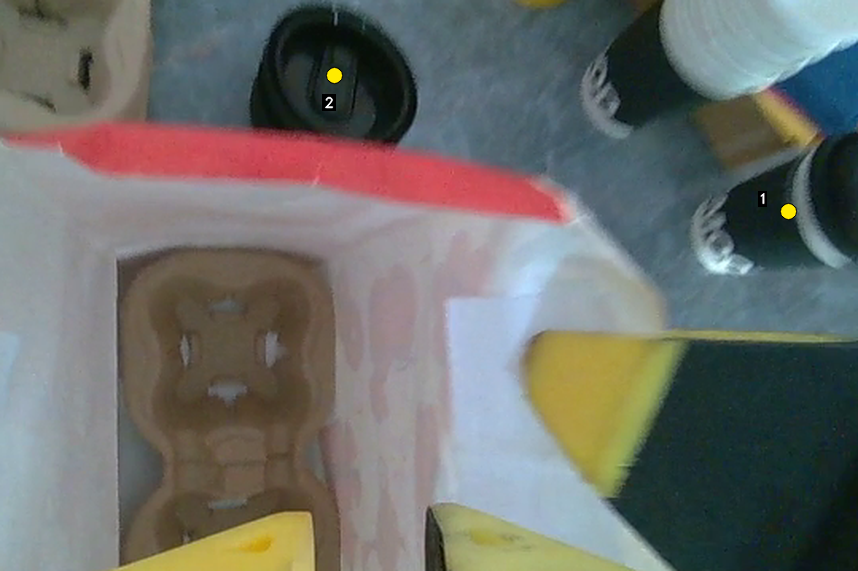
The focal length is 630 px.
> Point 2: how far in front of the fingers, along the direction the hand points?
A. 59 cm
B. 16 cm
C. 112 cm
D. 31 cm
D
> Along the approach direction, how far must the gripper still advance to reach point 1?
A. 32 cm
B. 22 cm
A
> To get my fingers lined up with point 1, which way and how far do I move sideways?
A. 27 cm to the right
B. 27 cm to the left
A
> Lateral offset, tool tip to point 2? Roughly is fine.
2 cm to the left
